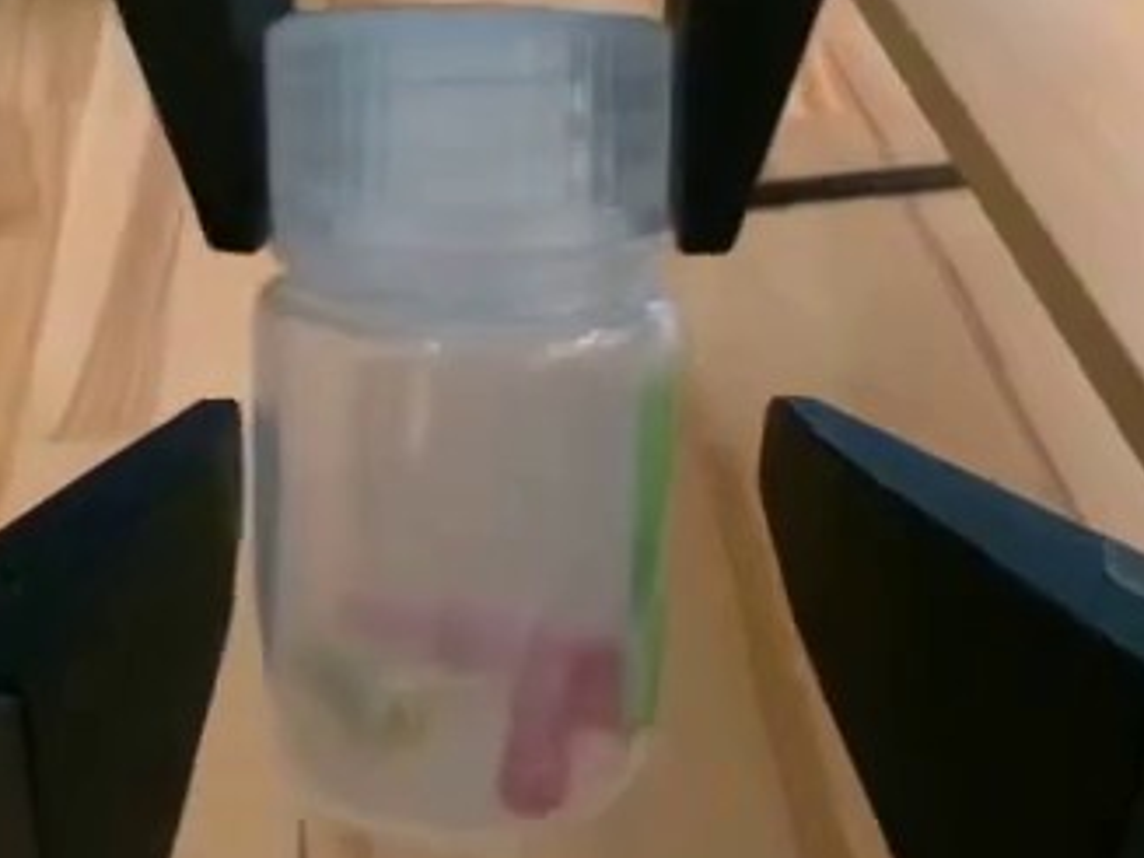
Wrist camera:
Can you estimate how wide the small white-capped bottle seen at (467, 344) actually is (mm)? 31
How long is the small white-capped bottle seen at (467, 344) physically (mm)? 61
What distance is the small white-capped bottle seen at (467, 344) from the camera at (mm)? 76
